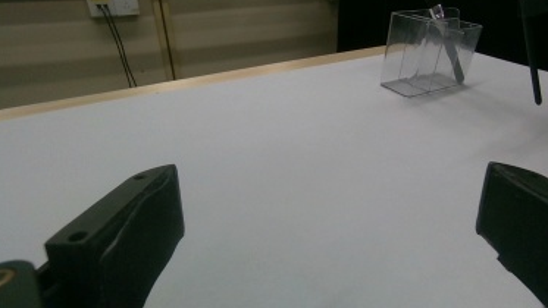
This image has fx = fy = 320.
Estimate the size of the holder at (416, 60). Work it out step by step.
Actual size ≈ 12.7 cm
Edge pixels: (423, 94), (439, 5)
Size in the image = sqrt((439 - 423)^2 + (94 - 5)^2) = 90 px
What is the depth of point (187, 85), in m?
0.498
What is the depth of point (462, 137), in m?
0.348
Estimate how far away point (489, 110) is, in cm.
40.6
